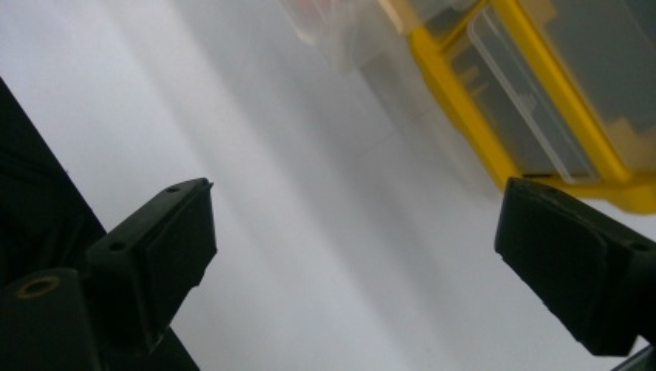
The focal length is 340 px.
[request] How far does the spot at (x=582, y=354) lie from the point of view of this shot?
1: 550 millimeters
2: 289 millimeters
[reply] 2: 289 millimeters
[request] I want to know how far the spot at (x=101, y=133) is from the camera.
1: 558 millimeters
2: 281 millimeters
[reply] 2: 281 millimeters
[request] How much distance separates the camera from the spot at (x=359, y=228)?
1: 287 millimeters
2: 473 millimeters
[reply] 1: 287 millimeters
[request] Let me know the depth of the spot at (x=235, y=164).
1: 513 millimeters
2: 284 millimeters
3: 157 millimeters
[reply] 2: 284 millimeters
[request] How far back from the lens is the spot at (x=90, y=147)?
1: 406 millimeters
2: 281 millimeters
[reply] 2: 281 millimeters
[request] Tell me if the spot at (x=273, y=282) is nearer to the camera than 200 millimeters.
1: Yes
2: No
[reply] 2: No
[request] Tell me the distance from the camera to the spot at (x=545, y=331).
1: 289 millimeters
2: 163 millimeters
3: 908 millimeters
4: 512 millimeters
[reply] 1: 289 millimeters
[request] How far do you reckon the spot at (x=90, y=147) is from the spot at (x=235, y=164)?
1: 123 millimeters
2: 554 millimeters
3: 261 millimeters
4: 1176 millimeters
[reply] 1: 123 millimeters
